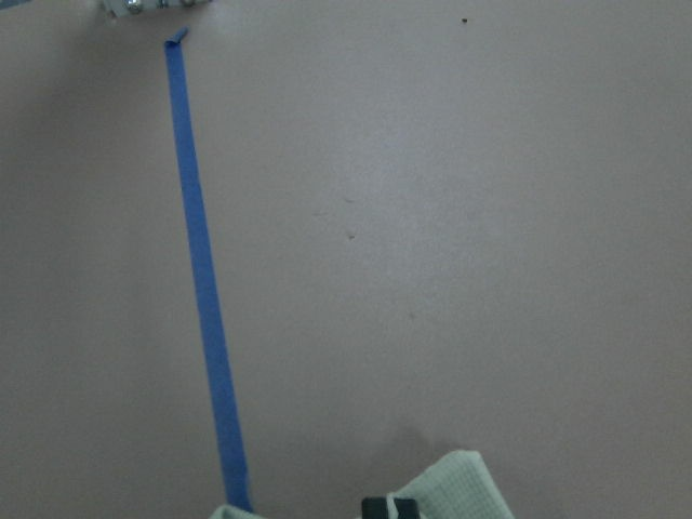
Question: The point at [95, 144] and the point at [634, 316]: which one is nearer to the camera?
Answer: the point at [634, 316]

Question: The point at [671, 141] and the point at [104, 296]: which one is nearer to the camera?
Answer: the point at [104, 296]

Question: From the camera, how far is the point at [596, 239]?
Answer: 25.3 cm

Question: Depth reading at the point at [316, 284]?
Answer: 23.9 cm

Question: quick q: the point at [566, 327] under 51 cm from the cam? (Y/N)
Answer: Y

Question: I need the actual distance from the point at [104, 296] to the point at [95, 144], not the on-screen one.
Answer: 9.4 cm

